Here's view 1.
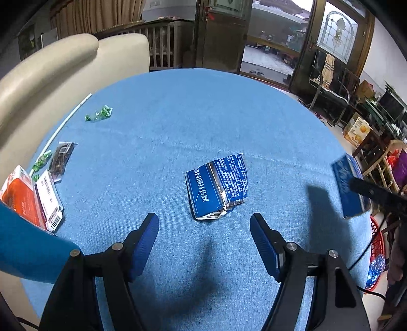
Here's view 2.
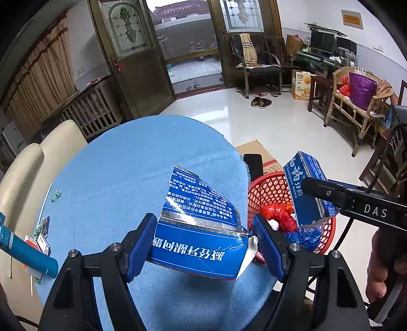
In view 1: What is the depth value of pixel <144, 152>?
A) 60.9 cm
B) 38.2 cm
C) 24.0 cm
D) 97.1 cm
C
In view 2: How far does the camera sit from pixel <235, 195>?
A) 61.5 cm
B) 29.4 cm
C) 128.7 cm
B
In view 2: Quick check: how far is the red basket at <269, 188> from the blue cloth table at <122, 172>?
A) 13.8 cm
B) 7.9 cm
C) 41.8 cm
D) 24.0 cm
C
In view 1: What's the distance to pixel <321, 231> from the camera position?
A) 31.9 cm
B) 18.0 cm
B
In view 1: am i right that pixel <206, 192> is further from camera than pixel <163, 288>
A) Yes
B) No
A
